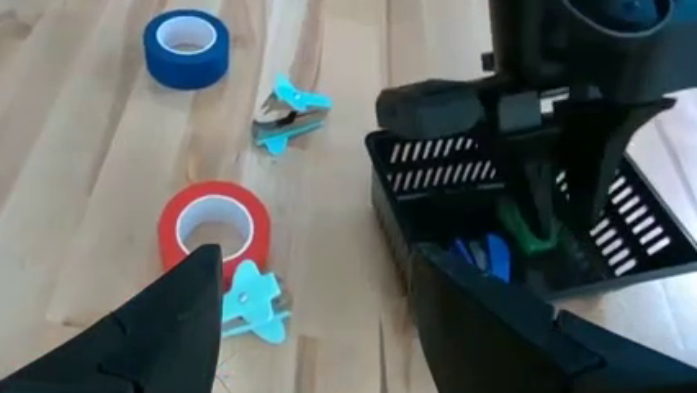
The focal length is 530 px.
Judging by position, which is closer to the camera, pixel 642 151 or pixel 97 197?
pixel 97 197

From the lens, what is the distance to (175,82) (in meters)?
0.36

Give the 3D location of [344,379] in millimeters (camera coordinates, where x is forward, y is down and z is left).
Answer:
(274, 92, 3)

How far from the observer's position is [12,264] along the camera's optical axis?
0.878 feet

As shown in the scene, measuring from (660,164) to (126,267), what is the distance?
0.38 m

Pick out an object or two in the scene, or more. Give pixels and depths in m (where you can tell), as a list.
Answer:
- light-blue staple remover (254, 300): 0.250 m
- blue tape roll (187, 49): 0.368 m
- red tape roll (215, 233)

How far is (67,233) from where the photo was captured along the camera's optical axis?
0.29m

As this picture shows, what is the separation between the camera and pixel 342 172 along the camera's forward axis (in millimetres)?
354

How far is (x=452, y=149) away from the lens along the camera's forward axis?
0.33 metres

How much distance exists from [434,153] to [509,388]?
261 mm

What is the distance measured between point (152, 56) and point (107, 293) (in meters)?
0.17

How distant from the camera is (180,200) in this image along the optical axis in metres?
0.28

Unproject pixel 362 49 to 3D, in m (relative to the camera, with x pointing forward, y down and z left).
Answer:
(0.433, -0.118, -0.010)

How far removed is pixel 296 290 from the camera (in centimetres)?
29.7

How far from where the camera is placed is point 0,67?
13.61 inches

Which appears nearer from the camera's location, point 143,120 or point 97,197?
point 97,197

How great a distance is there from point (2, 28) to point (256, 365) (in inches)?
12.51

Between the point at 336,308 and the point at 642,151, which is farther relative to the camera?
the point at 642,151
